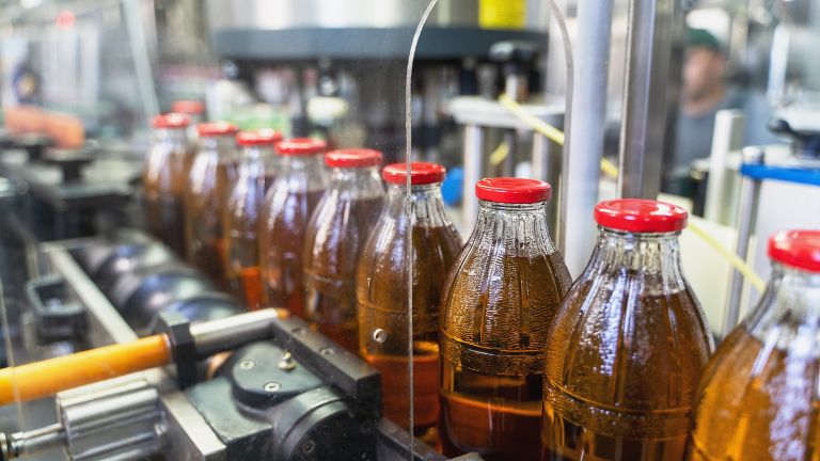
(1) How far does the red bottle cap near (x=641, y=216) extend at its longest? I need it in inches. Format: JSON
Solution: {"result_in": 2.0}
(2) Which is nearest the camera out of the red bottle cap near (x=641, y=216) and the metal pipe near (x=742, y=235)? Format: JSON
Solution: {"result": "red bottle cap"}
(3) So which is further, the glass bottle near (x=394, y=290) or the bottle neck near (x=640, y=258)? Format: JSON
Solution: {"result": "glass bottle"}
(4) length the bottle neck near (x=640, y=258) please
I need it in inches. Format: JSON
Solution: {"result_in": 2.0}
